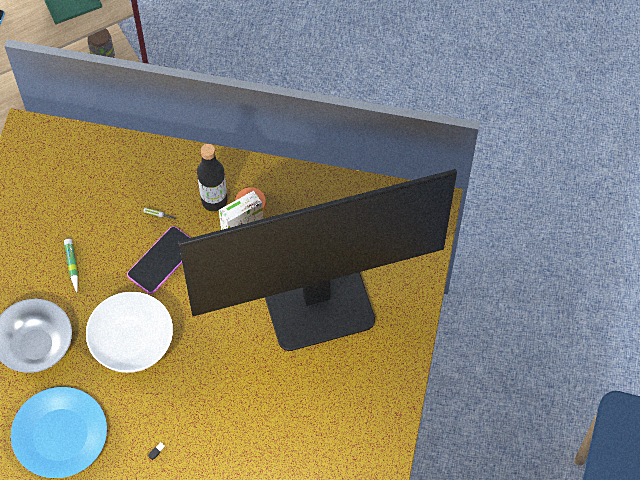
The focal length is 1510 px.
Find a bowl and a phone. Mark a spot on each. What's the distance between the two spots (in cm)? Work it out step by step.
Bowl: at (129, 332), depth ≈ 331.0 cm
Phone: at (158, 261), depth ≈ 338.2 cm
Difference in the image plane ≈ 16.4 cm
Depth difference = 338.2 − 331.0 = 7.2 cm
Straight-line distance = √(difference in the image plane² + depth difference²) = √(16.4² + 7.2²) = 17.9 cm
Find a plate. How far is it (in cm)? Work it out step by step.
Position in the image: (58, 432)
Edges: (11, 432), (106, 432)
Size in pixels = 106 − 11 = 95 px
Actual size ≈ 20.1 cm
Depth = focal length × actual size ÷ size in pixels = 1510 × 20.1 ÷ 95 = 319.5 cm
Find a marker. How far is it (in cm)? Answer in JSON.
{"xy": [71, 262], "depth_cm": 336.9}
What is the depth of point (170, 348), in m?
3.298
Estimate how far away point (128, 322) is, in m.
3.318
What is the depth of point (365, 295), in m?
3.344
